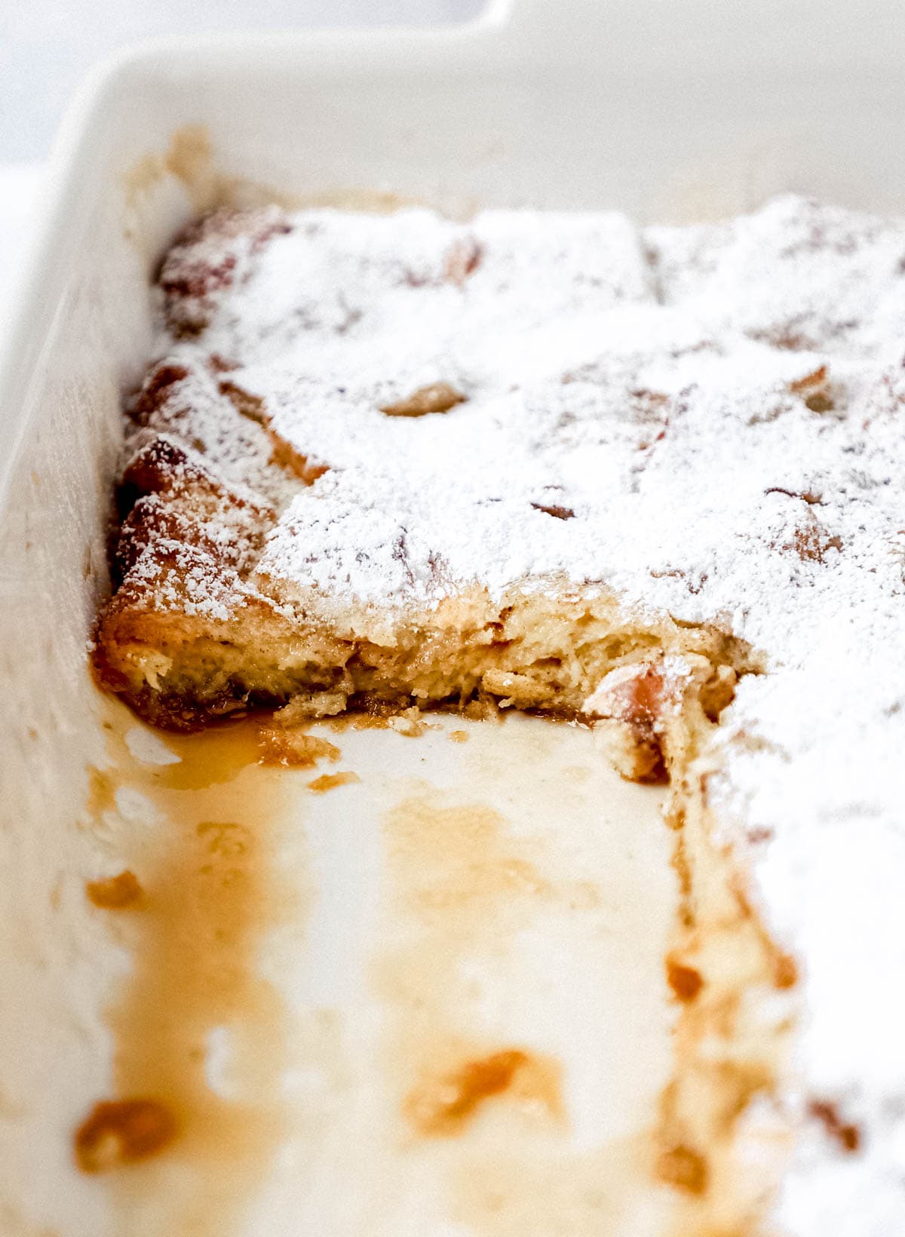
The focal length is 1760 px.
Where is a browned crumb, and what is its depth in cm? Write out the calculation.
Position in the image: (483, 1086)
Opposite edges: (407, 1112), (558, 1068)
Size in the image = √((558 - 407)² + (1112 - 1068)²) = 157 px
Real size ≈ 1.7 cm
Depth = focal length × real size / size in the image = 1760 × 1.7 / 157 = 19.1 cm
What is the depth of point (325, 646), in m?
0.222
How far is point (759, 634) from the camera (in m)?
0.213
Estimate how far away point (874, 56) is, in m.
0.274
